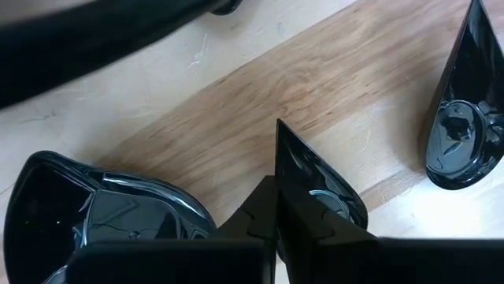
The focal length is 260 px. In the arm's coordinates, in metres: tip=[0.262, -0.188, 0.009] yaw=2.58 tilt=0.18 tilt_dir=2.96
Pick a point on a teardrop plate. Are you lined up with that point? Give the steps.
Teardrop plate: at (465, 118)
Where the gripper would land: (266, 171)
Gap right in the picture ≈ 0.094 m
Gap up in the picture ≈ 0.026 m
Picture right, in the arm's axes = (cos(yaw), sin(yaw)) = (cos(2.58), sin(2.58)) = (-0.846, 0.533)
Picture up, in the arm's axes = (-sin(yaw), cos(yaw)) = (-0.533, -0.846)
Move = gap right × picture right + gap up × picture up = 0.094 × (-0.846, 0.533) + 0.026 × (-0.533, -0.846) = (-0.093, 0.028) m
New position = tip + move = (0.262, -0.188) + (-0.093, 0.028) = (0.169, -0.160) m
Length of the move = √((-0.093)² + 0.028²) = 0.097 m
Lined up (within 0.02 m)? 0.097 ≥ 0.02, so no
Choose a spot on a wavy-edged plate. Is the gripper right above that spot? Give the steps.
Wavy-edged plate: at (71, 213)
Where the gripper would land: (266, 171)
Gap right in the picture ≈ -0.084 m
Gap up in the picture ≈ -0.006 m
Picture right, in the arm's axes = (cos(yaw), sin(yaw)) = (cos(2.58), sin(2.58)) = (-0.846, 0.533)
Picture up, in the arm's axes = (-sin(yaw), cos(yaw)) = (-0.533, -0.846)
Move = gap right × picture right + gap up × picture up = -0.084 × (-0.846, 0.533) + (-0.006) × (-0.533, -0.846) = (0.074, -0.040) m
New position = tip + move = (0.262, -0.188) + (0.074, -0.040) = (0.336, -0.228) m
Length of the move = √(0.074² + (-0.040)²) = 0.084 m
Lined up (within 0.02 m)? 0.084 ≥ 0.02, so no
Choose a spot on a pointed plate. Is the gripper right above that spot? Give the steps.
Pointed plate: at (320, 189)
Where the gripper would land: (266, 171)
Gap right in the picture ≈ 0.023 m
Gap up in the picture ≈ -0.006 m
Picture right, in the arm's axes = (cos(yaw), sin(yaw)) = (cos(2.58), sin(2.58)) = (-0.846, 0.533)
Picture up, in the arm's axes = (-sin(yaw), cos(yaw)) = (-0.533, -0.846)
Move = gap right × picture right + gap up × picture up = 0.023 × (-0.846, 0.533) + (-0.006) × (-0.533, -0.846) = (-0.016, 0.017) m
New position = tip + move = (0.262, -0.188) + (-0.016, 0.017) = (0.246, -0.171) m
Length of the move = √((-0.016)² + 0.017²) = 0.023 m
Lined up (within 0.02 m)? 0.023 ≥ 0.02, so no
